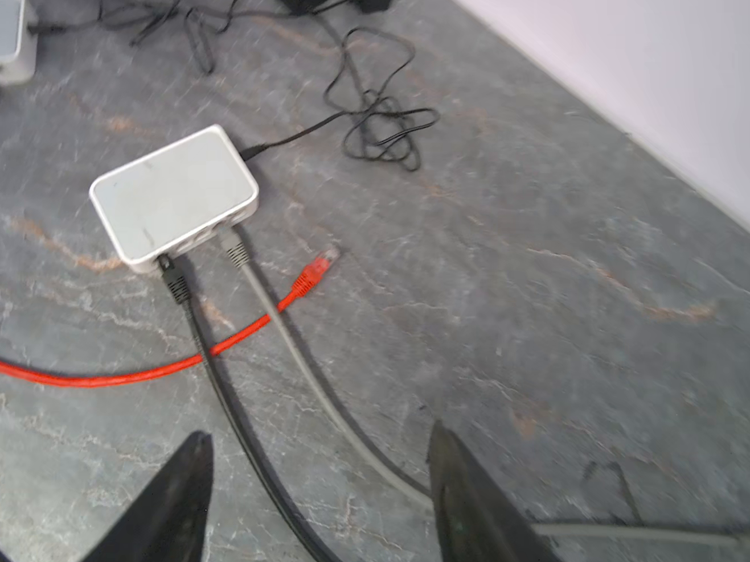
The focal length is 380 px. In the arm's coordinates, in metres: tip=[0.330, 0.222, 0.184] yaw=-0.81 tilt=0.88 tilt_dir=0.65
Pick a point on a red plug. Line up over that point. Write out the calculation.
Red plug: at (316, 268)
Going straight down, the gripper lands at: (281, 426)
Error right in the picture ≈ 0.021 m
Error up in the picture ≈ 0.100 m
Picture right, in the arm's axes = (cos(yaw), sin(yaw)) = (cos(-0.81), sin(-0.81)) = (0.689, -0.724)
Picture up, in the arm's axes = (-sin(yaw), cos(yaw)) = (0.724, 0.689)
Move = error right · picture right + error up · picture up = 0.021 · (0.689, -0.724) + 0.100 · (0.724, 0.689) = (0.087, 0.054) m
New position = tip + move = (0.330, 0.222) + (0.087, 0.054) = (0.417, 0.276) m
Length of the move = √(0.087² + 0.054²) = 0.102 m
Already lined up (within 0.02 m)? 0.102 ≥ 0.02, so no
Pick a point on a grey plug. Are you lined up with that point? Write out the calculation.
Grey plug: at (236, 252)
Going straight down, the gripper lands at: (281, 426)
Error right in the picture ≈ -0.038 m
Error up in the picture ≈ 0.109 m
Picture right, in the arm's axes = (cos(yaw), sin(yaw)) = (cos(-0.81), sin(-0.81)) = (0.689, -0.724)
Picture up, in the arm's axes = (-sin(yaw), cos(yaw)) = (0.724, 0.689)
Move = error right · picture right + error up · picture up = -0.038 · (0.689, -0.724) + 0.109 · (0.724, 0.689) = (0.053, 0.103) m
New position = tip + move = (0.330, 0.222) + (0.053, 0.103) = (0.383, 0.325) m
Length of the move = √(0.053² + 0.103²) = 0.116 m
Lined up (within 0.02 m)? 0.116 ≥ 0.02, so no
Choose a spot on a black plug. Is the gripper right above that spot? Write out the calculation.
Black plug: at (176, 279)
Going straight down, the gripper lands at: (281, 426)
Error right in the picture ≈ -0.077 m
Error up in the picture ≈ 0.087 m
Picture right, in the arm's axes = (cos(yaw), sin(yaw)) = (cos(-0.81), sin(-0.81)) = (0.689, -0.724)
Picture up, in the arm's axes = (-sin(yaw), cos(yaw)) = (0.724, 0.689)
Move = error right · picture right + error up · picture up = -0.077 · (0.689, -0.724) + 0.087 · (0.724, 0.689) = (0.010, 0.116) m
New position = tip + move = (0.330, 0.222) + (0.010, 0.116) = (0.340, 0.338) m
Length of the move = √(0.010² + 0.116²) = 0.116 m
Lined up (within 0.02 m)? 0.116 ≥ 0.02, so no
